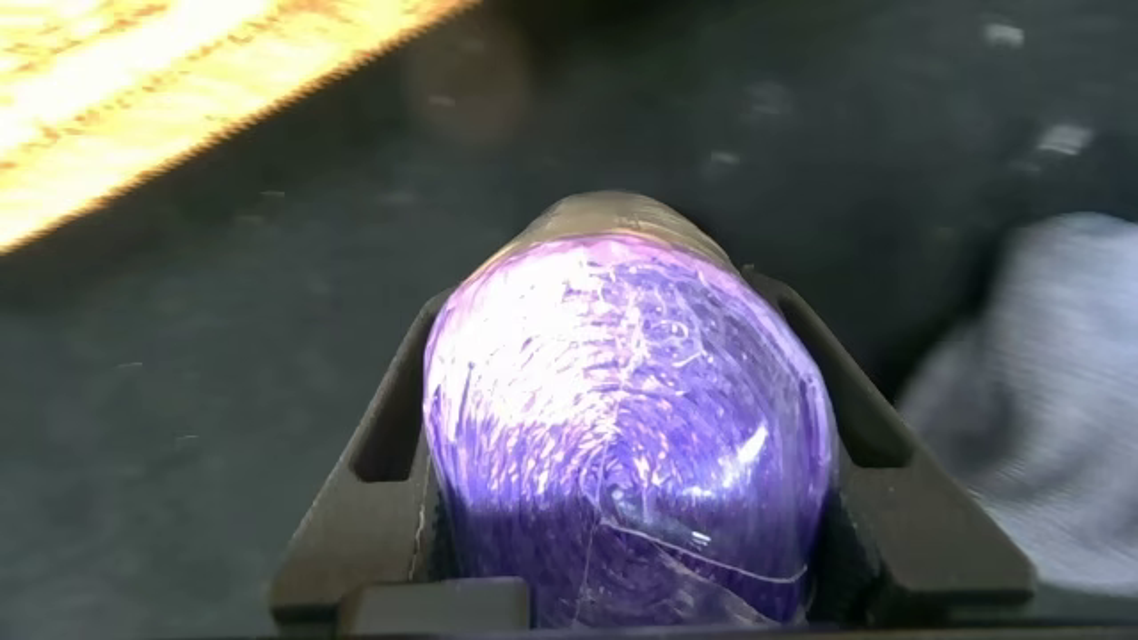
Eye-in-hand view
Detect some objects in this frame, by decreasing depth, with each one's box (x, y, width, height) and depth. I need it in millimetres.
gray cloth: [900, 213, 238, 383], 140 mm
wooden board: [0, 0, 477, 251], 103 mm

